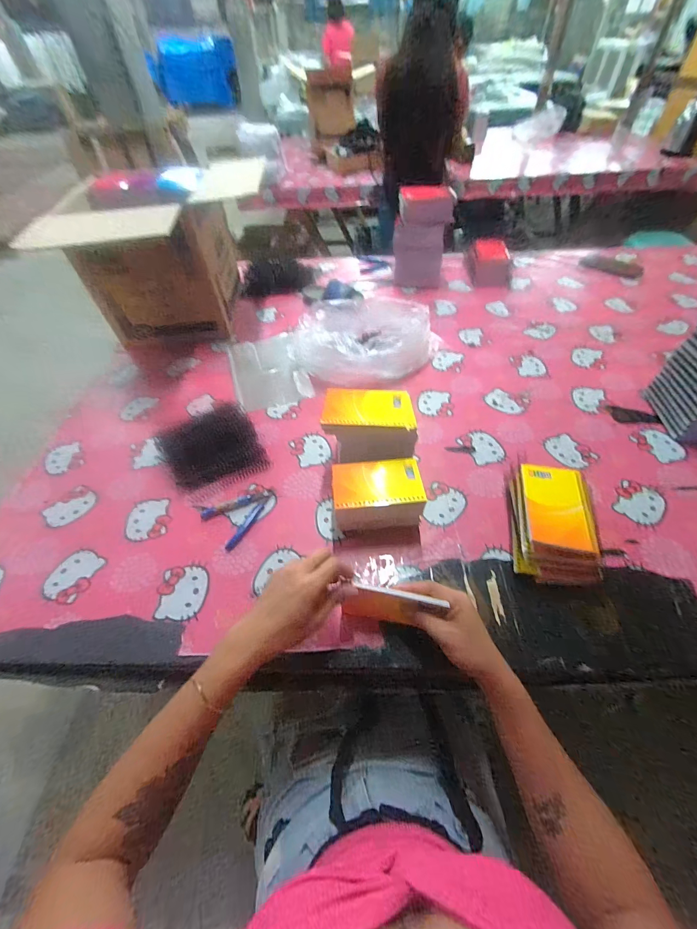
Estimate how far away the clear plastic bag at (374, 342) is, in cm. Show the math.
Opposite edges: (292, 342), (437, 342)
Physical span ≈ 33.3 cm
Span in pixels = 437 - 292 = 145 px
Focal length ≈ 350 px
Distance = focal length * physical span / span in pixels = 350 * 33.3 / 145 = 80.4 cm
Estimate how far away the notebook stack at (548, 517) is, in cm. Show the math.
Opposite edges: (554, 466), (554, 584)
Physical span ≈ 17.1 cm
Span in pixels = 584 - 466 = 118 px
Distance = focal length * physical span / span in pixels = 350 * 17.1 / 118 = 50.7 cm
